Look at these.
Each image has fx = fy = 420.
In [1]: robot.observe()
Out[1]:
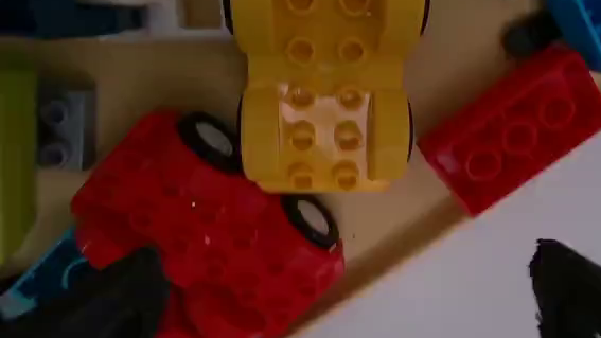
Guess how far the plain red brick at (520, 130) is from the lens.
0.154 m
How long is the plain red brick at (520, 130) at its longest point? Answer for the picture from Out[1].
0.065 m
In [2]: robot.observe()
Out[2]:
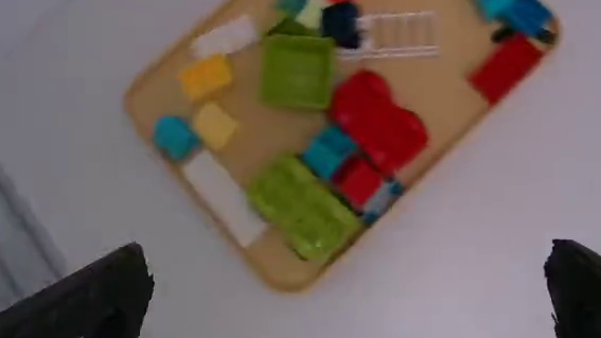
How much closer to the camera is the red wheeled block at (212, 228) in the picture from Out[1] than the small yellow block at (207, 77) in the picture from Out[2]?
0.249 m
